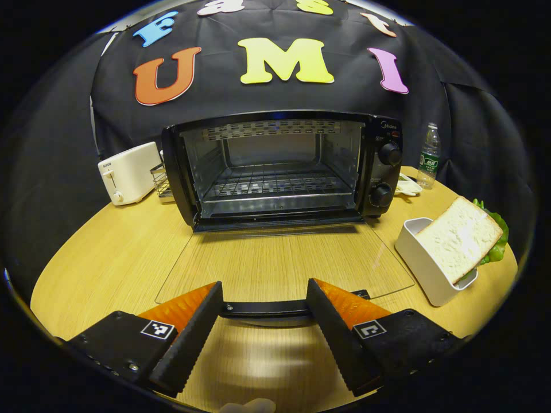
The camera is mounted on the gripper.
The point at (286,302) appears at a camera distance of 5.5 inches.
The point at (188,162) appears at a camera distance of 9.0 inches.
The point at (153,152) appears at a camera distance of 18.1 inches.
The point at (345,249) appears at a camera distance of 9.5 inches.
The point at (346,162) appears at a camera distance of 10.9 inches.
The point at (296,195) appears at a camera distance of 11.4 inches.
